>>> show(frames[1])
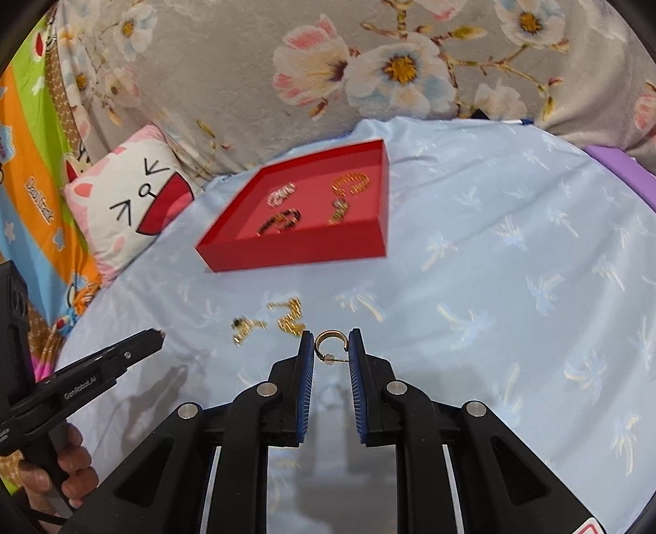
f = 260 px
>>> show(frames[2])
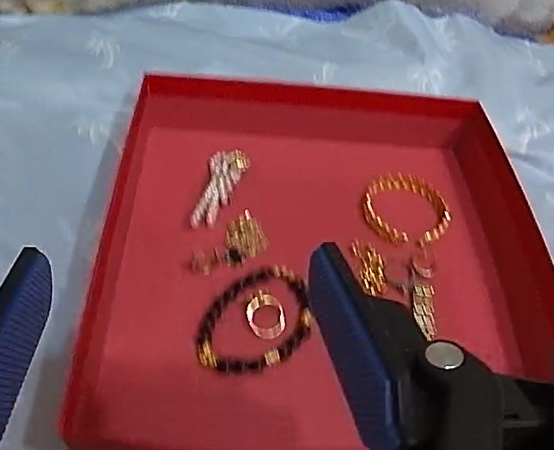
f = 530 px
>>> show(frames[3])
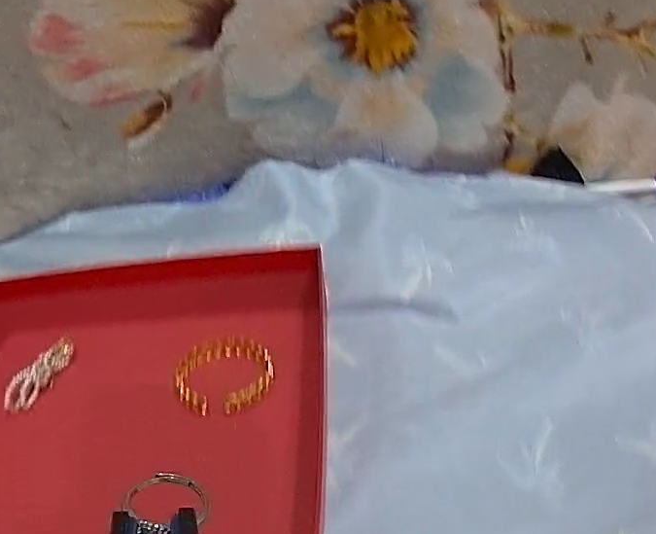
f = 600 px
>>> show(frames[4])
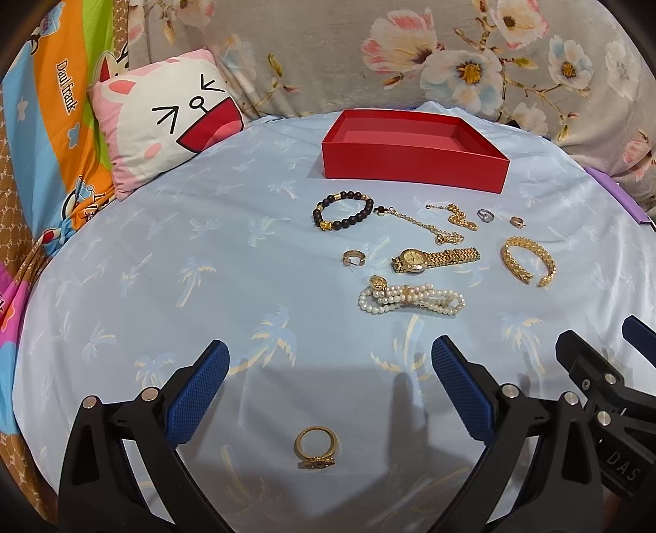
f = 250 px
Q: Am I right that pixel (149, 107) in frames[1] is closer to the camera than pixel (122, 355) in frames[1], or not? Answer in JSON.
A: {"answer": false}
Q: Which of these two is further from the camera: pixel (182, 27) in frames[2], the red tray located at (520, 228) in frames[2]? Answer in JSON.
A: {"answer": "pixel (182, 27) in frames[2]"}
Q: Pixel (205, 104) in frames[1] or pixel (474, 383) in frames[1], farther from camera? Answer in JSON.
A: {"answer": "pixel (205, 104) in frames[1]"}
